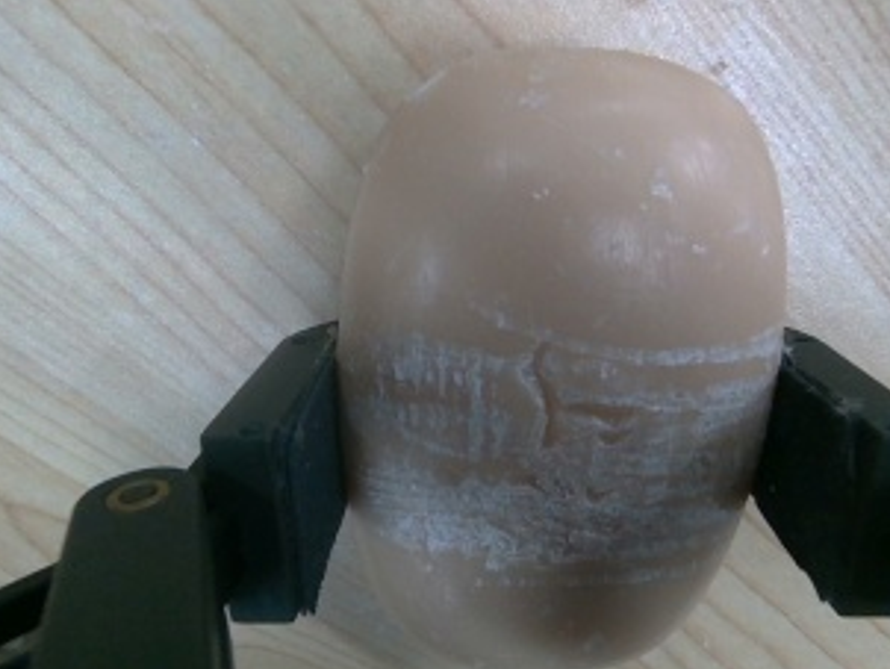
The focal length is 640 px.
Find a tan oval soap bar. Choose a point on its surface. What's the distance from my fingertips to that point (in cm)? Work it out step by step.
Where the fingertips would meet: pixel (559, 384), depth ≈ 11.2 cm
Tan oval soap bar: pixel (564, 296), depth ≈ 6.6 cm
Ahead = object depth − fingertip depth = 6.6 − 11.2 = -4.6 cm
Right of the fingertips ≈ -0.3 cm
Down from the fingertips ≈ -1.2 cm
Total distance = √(ahead² + right² + down²) = √((-4.6)² + (-0.3)² + (-1.2)²) = 4.8 cm
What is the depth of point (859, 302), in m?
0.100
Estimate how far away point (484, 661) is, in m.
0.085
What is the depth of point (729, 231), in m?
0.068
